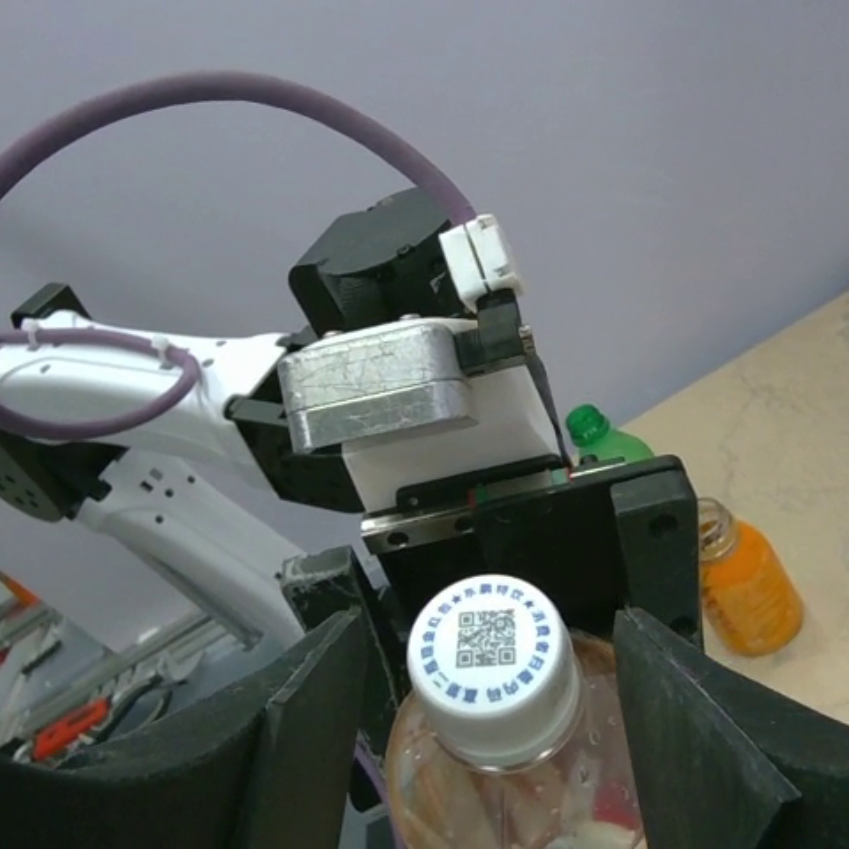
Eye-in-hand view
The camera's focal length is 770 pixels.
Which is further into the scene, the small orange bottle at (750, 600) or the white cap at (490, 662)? the small orange bottle
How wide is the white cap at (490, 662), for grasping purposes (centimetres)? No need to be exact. 3 centimetres
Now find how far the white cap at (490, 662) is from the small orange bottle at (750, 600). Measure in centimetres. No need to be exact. 41 centimetres
